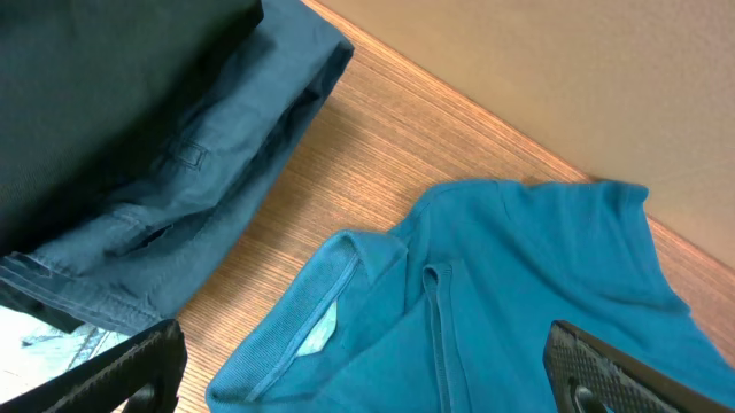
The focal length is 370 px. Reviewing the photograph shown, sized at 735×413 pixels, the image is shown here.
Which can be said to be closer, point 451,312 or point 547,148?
point 451,312

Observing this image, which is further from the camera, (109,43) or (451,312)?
(451,312)

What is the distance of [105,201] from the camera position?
200 millimetres

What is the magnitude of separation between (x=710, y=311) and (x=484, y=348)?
0.991ft

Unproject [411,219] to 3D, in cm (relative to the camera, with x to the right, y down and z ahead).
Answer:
(4.0, 1.1, 34.1)

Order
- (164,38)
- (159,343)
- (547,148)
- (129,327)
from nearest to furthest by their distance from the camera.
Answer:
(159,343)
(164,38)
(129,327)
(547,148)

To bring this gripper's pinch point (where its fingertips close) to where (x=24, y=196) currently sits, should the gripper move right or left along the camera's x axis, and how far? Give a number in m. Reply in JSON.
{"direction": "left", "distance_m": 0.145}

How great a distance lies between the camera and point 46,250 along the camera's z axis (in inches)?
6.88

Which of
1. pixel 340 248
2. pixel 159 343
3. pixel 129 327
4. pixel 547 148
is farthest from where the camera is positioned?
pixel 547 148

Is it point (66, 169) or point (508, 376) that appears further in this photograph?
point (508, 376)

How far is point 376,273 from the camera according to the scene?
1.000 feet

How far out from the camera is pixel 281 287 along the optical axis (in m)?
0.297

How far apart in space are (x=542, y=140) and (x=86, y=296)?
424 millimetres

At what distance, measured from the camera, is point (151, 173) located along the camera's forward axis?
0.218 m

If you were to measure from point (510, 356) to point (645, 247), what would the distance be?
215 millimetres

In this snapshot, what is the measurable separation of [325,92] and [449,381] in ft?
0.822

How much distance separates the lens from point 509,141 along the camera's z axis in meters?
0.407

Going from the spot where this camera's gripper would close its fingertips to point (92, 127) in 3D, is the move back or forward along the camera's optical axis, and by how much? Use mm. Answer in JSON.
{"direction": "forward", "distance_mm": 76}

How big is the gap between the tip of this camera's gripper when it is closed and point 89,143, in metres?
0.160

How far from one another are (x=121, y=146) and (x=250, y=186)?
7.7 centimetres

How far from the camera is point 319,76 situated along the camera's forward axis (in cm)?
25.6

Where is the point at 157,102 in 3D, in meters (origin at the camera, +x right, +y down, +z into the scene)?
(-0.105, -0.053, 0.186)

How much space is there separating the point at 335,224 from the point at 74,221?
18.4 centimetres

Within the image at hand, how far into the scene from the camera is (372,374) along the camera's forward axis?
0.946ft

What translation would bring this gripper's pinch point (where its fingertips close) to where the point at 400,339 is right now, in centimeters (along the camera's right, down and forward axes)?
(2.8, 7.3, 20.6)

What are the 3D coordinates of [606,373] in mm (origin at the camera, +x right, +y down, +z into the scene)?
(47, 32, 72)

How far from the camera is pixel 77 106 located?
6.71 inches
